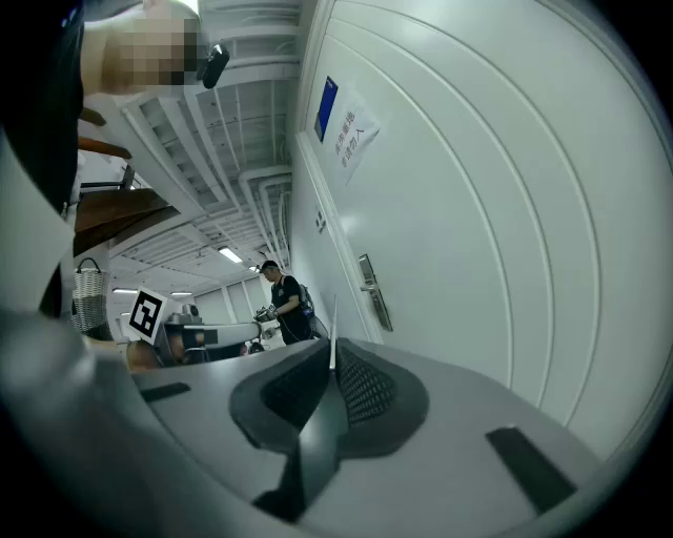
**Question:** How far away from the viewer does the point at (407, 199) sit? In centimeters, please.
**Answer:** 37

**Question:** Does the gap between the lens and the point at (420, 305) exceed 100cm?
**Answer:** No

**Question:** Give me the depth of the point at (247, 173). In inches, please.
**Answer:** 49

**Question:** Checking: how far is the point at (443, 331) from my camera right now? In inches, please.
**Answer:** 15

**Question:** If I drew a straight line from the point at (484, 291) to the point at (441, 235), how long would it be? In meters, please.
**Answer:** 0.15

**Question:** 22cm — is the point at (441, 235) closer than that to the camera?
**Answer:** No

